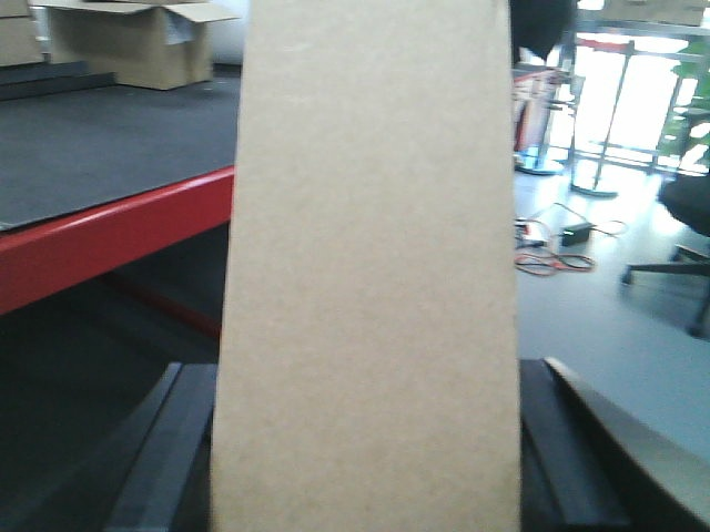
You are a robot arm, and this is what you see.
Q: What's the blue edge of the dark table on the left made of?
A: That table edge is red, not blue, and I can't tell for sure what it's made of.
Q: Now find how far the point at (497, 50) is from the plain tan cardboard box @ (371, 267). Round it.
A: 4 cm
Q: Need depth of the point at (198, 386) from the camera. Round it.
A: 10 cm
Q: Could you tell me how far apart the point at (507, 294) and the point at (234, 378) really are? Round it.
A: 4 cm
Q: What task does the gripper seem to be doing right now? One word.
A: Holding
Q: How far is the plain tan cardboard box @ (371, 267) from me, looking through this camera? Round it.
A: 9 cm
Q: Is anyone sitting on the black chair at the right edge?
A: No, nobody is visible on the chair.
